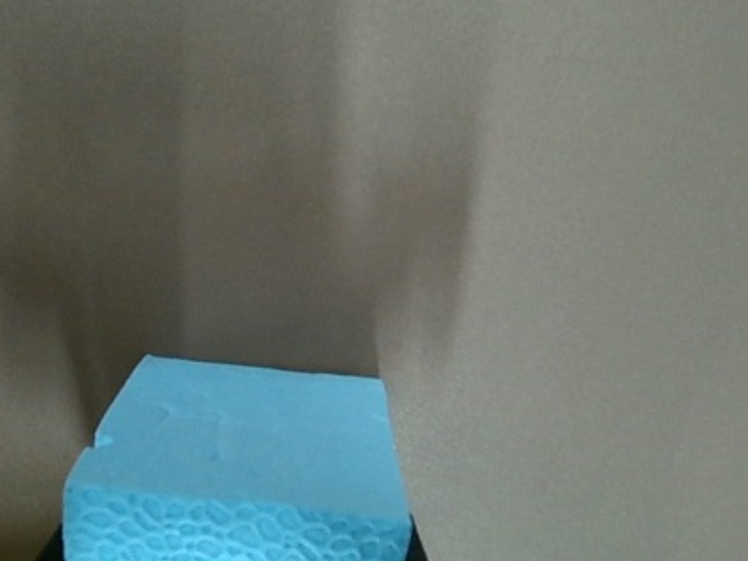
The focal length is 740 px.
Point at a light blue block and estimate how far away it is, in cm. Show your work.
Position in the image: (237, 514)
Edge pixels: (67, 550), (406, 550)
Span in the image = 406 - 67 = 339 px
Real span ≈ 5.6 cm
Distance from the camera = focal length * real span / span in the image = 740 * 5.6 / 339 = 12.2 cm
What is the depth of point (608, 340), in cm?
18.0
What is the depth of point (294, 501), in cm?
12.0
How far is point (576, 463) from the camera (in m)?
0.190
